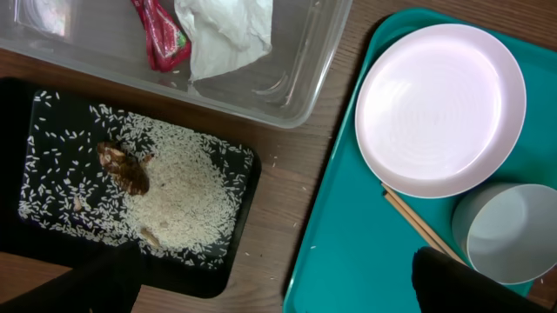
Between the napkin near 224,35 and the black tray near 35,235, which is further from where the shot was taken? I think the black tray.
Could you tell me how long the brown scrap near 125,169 is in the real world? I need it in millimetres. Probably 73mm.
